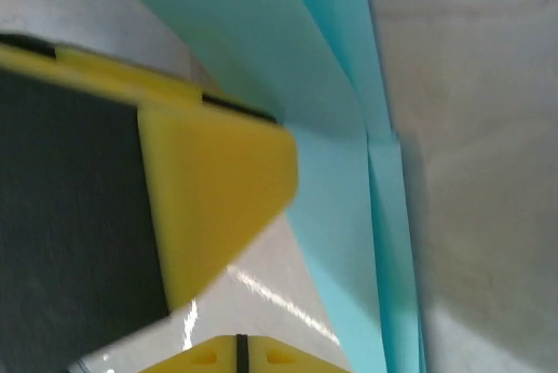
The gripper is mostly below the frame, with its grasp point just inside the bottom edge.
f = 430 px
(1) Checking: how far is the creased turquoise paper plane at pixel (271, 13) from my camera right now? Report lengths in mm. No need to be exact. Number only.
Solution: 104
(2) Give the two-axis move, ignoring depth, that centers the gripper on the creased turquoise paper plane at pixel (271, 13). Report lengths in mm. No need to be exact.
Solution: 7 to the right and 67 up
